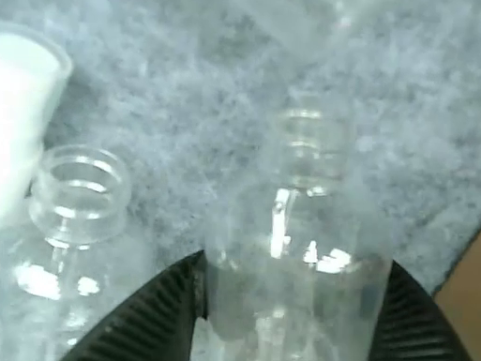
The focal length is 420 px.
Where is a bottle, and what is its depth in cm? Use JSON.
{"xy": [297, 242], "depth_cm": 10.6}
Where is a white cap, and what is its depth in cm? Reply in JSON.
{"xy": [19, 73], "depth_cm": 8.7}
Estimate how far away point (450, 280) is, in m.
0.117
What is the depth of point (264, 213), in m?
0.106
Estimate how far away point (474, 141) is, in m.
0.100
